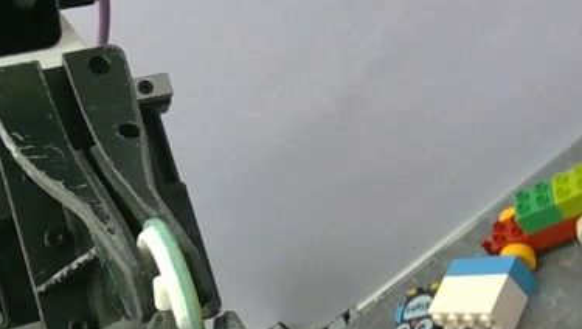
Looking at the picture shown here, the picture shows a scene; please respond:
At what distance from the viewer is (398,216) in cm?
75.7

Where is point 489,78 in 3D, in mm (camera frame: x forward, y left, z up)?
(715, -195, 83)

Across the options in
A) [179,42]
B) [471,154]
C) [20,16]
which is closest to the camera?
[20,16]

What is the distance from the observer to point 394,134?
72.3 centimetres

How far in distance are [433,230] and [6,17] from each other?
602mm

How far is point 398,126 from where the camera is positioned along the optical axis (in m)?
0.72

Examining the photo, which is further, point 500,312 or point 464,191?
point 464,191

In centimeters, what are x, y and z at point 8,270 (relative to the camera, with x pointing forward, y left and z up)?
(22.0, 9.8, -3.6)

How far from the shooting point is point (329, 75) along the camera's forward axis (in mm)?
692

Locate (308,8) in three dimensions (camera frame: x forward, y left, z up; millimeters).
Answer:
(667, -13, 146)

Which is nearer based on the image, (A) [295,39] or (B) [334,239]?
(A) [295,39]

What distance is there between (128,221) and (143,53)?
19.96 inches

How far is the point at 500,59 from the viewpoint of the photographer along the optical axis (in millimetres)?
710

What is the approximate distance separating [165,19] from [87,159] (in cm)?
47.1

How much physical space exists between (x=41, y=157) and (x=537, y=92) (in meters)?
0.62

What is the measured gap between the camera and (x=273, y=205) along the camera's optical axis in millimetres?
732

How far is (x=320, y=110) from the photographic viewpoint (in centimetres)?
70.3

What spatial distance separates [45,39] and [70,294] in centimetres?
10.2

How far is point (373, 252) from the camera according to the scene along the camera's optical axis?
0.77m

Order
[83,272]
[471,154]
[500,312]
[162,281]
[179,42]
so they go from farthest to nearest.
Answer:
[471,154], [179,42], [500,312], [83,272], [162,281]

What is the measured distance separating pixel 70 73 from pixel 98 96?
0.043 ft

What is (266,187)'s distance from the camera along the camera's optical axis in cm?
72.3

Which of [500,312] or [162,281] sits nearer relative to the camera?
[162,281]
